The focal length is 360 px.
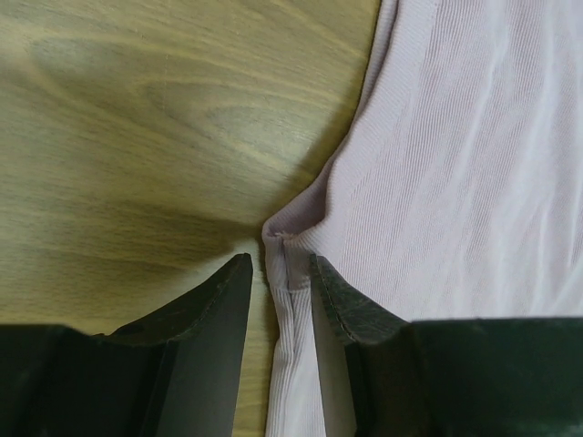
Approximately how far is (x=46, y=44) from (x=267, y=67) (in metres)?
0.074

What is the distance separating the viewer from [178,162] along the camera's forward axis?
0.138 meters

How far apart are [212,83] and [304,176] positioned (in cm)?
5.6

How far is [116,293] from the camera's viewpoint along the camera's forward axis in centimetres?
14.3

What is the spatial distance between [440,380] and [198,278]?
13.7cm

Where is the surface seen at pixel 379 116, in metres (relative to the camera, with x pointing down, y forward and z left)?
(-0.051, 0.167, -0.040)

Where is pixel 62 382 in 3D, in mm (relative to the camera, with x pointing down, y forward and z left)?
(15, 33, 22)

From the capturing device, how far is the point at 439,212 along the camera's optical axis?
0.207 m

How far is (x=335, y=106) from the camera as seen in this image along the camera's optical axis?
159 millimetres

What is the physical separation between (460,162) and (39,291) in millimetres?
210

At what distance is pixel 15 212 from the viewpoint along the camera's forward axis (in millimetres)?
120

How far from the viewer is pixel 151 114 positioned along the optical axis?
129mm

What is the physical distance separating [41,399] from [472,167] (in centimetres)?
22.3

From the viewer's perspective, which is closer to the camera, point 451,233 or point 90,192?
point 90,192

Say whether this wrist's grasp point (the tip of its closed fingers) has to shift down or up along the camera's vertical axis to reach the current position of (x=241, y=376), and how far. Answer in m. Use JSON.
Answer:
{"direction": "down", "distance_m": 0.063}

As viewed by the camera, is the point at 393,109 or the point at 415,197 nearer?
the point at 393,109

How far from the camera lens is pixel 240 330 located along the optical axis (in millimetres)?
112

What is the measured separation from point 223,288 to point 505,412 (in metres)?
0.083

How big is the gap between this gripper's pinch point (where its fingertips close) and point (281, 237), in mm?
15

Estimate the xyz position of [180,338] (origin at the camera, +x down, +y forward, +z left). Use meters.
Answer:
(0.021, 0.066, 0.021)

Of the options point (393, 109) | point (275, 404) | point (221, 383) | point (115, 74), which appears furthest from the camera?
point (275, 404)

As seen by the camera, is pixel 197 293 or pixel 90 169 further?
pixel 90 169

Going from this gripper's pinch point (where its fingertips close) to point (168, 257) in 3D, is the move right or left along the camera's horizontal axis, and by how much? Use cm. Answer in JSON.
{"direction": "left", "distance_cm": 4.6}

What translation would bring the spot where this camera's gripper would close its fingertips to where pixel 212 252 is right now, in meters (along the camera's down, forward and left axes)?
(-0.004, 0.006, 0.030)

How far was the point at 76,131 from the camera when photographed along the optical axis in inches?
4.75

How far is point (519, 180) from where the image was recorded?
22.9 cm

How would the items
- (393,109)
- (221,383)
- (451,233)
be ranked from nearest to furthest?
(221,383)
(393,109)
(451,233)
